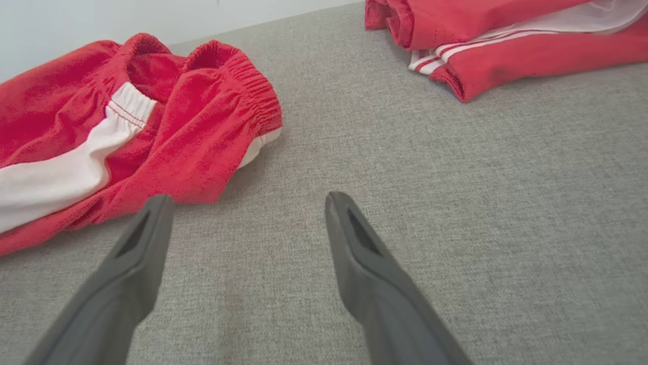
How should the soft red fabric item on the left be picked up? Pinch a raised fold gently
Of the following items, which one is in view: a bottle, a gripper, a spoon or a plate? Gripper
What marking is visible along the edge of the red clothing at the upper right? Red and white stripes
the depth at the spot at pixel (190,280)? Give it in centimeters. 16.1 cm
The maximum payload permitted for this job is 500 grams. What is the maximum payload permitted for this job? The maximum permitted payload is 500 grams.
